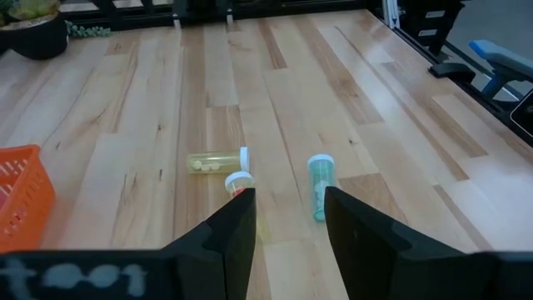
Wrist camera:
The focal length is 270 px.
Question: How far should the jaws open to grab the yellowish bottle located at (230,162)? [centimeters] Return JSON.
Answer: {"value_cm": 2.3}

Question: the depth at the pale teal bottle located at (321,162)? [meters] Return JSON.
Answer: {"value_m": 0.262}

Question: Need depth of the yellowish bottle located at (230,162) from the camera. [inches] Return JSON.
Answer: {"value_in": 10.9}

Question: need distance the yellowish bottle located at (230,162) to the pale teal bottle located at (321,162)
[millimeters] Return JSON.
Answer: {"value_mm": 92}

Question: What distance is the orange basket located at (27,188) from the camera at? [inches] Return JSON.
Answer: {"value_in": 8.5}

